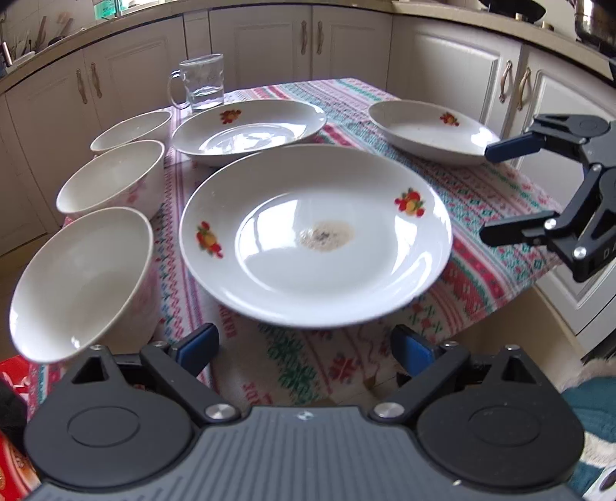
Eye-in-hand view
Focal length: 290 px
**Is the point at (87, 193) less than 9.8 centimeters out from the lens? Write 1 for yes and 0 for no.**
0

**What's the camera depth reading for the point at (136, 56)? Use cm. Just the number.**
65.2

**Between the point at (499, 103) and the point at (244, 206), which is further from where the shot was taken?**
point at (499, 103)

**Please report the distance between the lens and the point at (286, 48). Use cm. Just the number.**
85.0

**How far is the point at (387, 108) from me, looking through this camera? Use cm. Just the number.**
34.1

**Let me know the depth of the point at (367, 44). Use cm. Just the number.**
91.8

